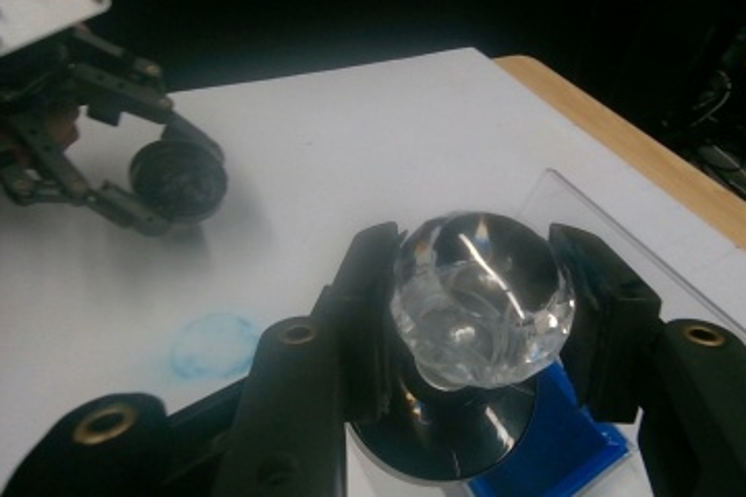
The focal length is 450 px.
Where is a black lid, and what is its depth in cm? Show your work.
Position in the image: (179, 181)
Edges: (155, 212), (198, 148)
Size in the image = sqrt((198 - 155)^2 + (212 - 148)^2) = 77 px
Actual size: about 4.8 cm
Distance = focal length * actual size / size in the image = 450 * 4.8 / 77 = 28.1 cm
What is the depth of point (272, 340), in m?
0.070
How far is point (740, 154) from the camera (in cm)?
175.1
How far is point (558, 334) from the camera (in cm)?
8.6
